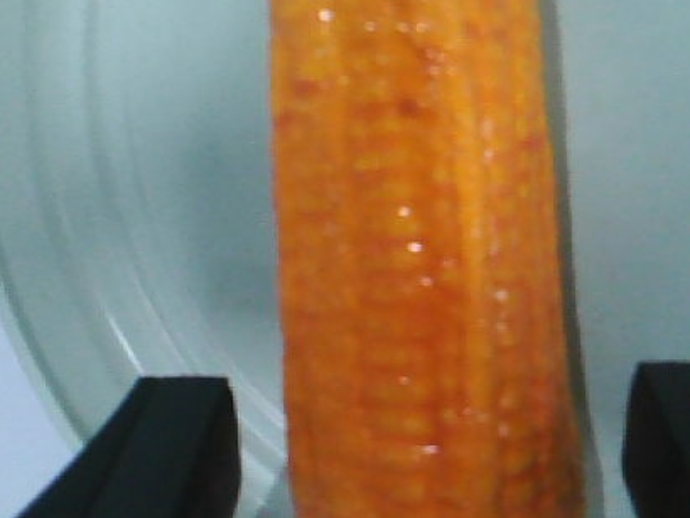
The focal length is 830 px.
[INFO] the surface at (291, 393) depth: 121 millimeters.
[INFO] the surface at (76, 225) depth: 166 millimeters.
[INFO] the surface at (459, 247) depth: 105 millimeters.
[INFO] the surface at (512, 495) depth: 110 millimeters.
[INFO] the surface at (343, 429) depth: 115 millimeters.
